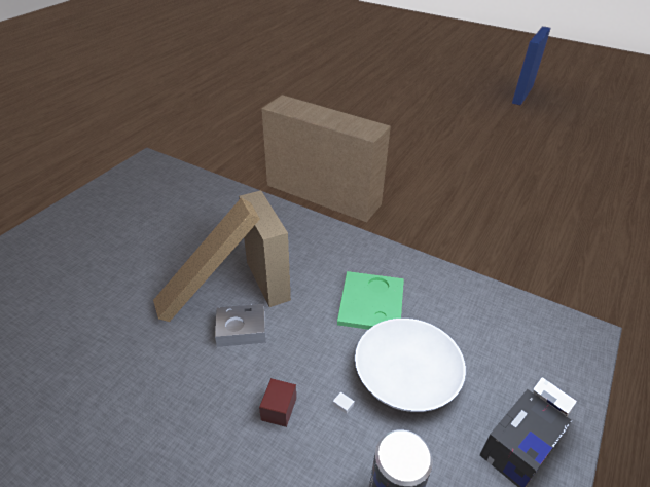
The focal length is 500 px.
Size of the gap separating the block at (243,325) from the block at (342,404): 0.16 metres
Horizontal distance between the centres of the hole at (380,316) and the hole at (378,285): 0.07 metres
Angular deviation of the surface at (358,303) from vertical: 90°
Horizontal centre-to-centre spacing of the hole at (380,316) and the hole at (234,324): 0.25 metres
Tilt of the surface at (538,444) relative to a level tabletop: 0°
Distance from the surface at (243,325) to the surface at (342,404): 0.22 metres
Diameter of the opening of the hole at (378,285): 0.04 metres
